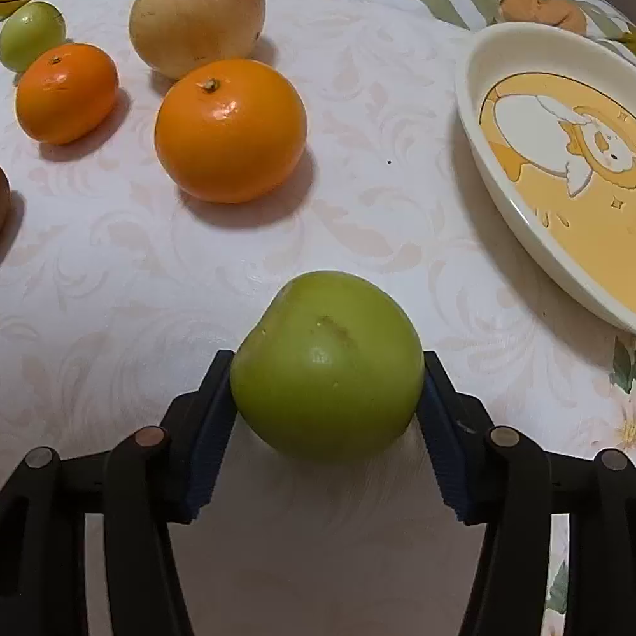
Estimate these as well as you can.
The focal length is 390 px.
Measuring each object's horizontal distance from the right edge of the image, which is closer, the small orange fruit at (228, 134) or the green apple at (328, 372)?
Answer: the green apple
If you cropped rows off the bottom of the photo one at a time, which of the green apple or the small orange fruit at (228, 134) would disappear first?
Answer: the green apple
Reading the image from its top edge downward, does the green apple come before the small orange fruit at (228, 134)?
Answer: no
If the green apple is struck on the side facing away from the small orange fruit at (228, 134), which way does it get knocked from the camera's view, left or right?
Answer: left
